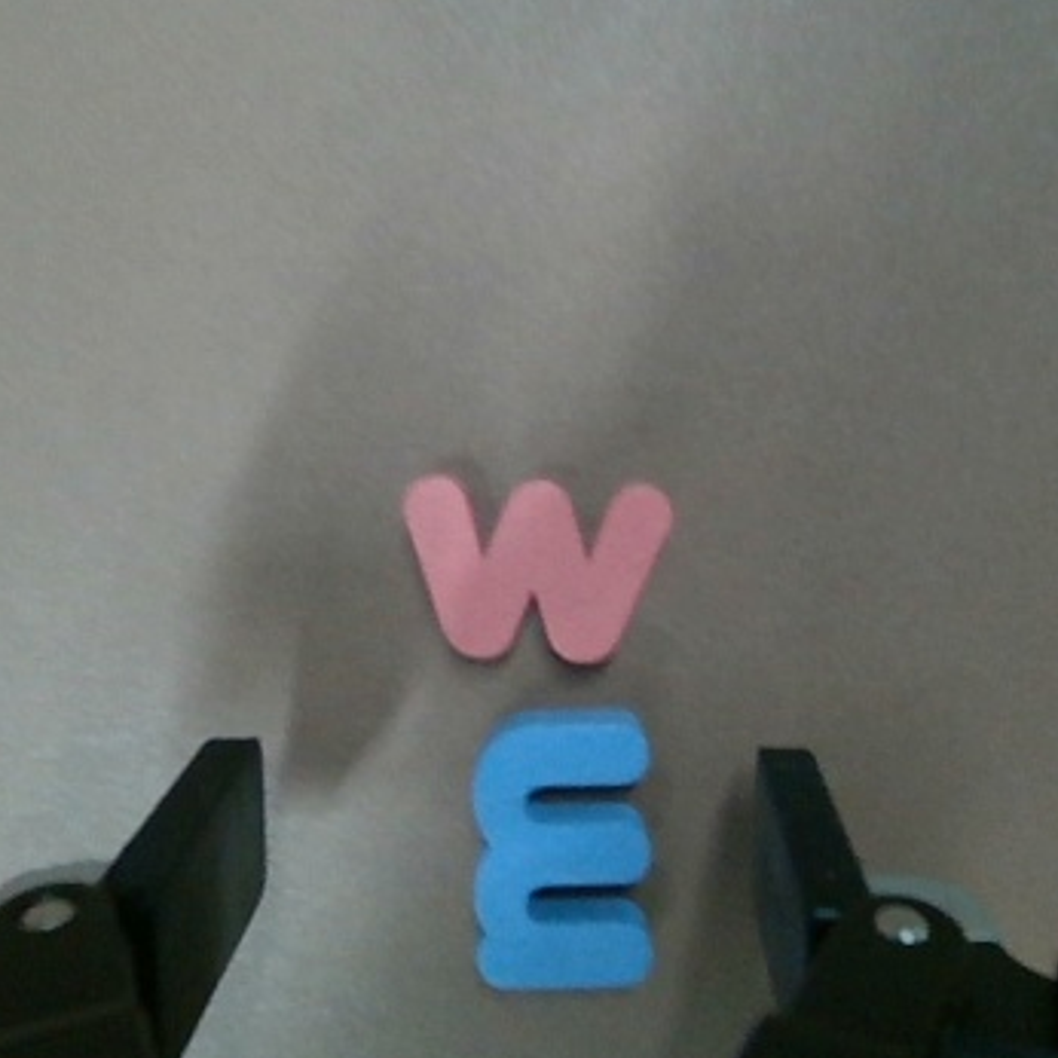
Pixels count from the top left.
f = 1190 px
Operator: Would the small blue foam letter at 564,851 go between two walls 40 mm apart? Answer yes or no.
Robot: Yes
Operator: Before I go further, how long is the small blue foam letter at 564,851? Roughly is fine.
Robot: 38 mm
Operator: Estimate how far from the lens the small blue foam letter at 564,851 is. Roughly is fine.
Robot: 160 mm
Operator: Range to the pink w-shaped letter at 539,567? Roughly is fine.
Robot: 159 mm
